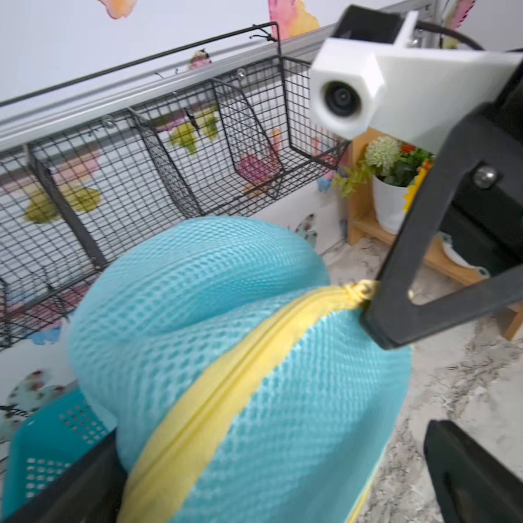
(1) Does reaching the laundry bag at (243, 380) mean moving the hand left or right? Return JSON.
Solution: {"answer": "left"}
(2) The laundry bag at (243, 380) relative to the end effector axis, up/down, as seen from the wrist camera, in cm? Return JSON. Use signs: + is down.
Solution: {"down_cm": -3.4}
